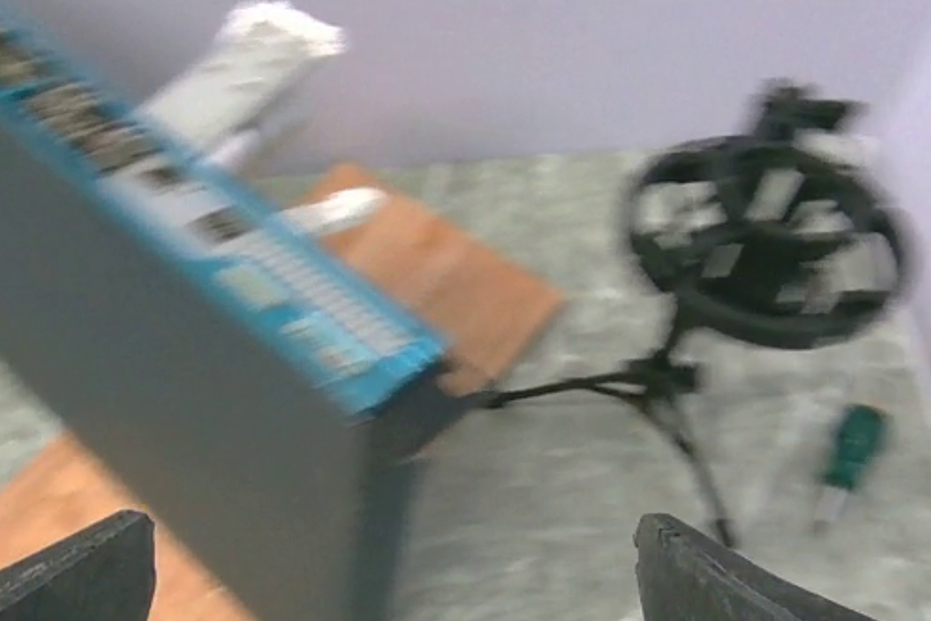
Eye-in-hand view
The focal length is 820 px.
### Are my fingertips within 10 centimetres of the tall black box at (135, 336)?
no

